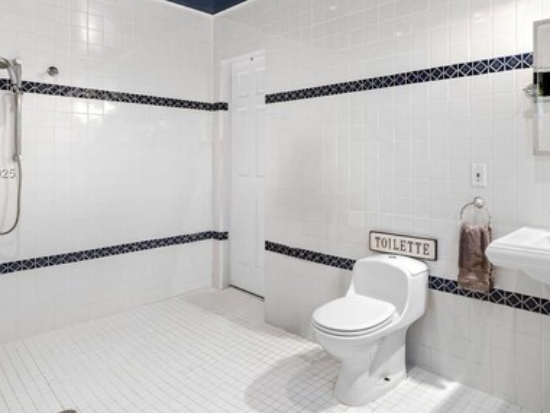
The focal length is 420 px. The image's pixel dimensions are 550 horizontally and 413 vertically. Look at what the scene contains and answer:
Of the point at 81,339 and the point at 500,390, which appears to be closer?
the point at 500,390

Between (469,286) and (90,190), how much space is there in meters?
2.71

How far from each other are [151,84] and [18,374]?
2.26m

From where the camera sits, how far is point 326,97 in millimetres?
2826

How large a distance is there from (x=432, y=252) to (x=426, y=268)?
0.33 ft

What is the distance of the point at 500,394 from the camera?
2.20 metres

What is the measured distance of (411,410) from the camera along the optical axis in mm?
2140

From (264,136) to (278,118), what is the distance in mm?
497

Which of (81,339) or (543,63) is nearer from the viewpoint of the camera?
(543,63)

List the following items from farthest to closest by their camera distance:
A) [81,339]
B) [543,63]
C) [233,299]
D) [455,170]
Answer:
[233,299]
[81,339]
[455,170]
[543,63]

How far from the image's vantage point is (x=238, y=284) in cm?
407

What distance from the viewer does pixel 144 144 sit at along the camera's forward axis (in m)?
3.54

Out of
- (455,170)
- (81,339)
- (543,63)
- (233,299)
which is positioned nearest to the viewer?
(543,63)

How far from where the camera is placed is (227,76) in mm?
3872

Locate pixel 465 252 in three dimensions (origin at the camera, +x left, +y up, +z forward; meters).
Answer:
(-1.00, -0.24, 2.18)

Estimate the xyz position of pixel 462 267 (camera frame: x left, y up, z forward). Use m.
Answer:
(-0.99, -0.32, 2.20)

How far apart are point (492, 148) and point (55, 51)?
2.95 m

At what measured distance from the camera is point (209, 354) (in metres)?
2.80

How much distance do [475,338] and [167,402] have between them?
5.45 ft

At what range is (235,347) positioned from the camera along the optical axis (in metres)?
2.91

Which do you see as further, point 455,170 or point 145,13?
point 145,13

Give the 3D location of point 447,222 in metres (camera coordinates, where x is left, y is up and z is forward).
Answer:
(-0.97, -0.08, 2.30)

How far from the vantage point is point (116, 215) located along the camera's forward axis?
3.43m
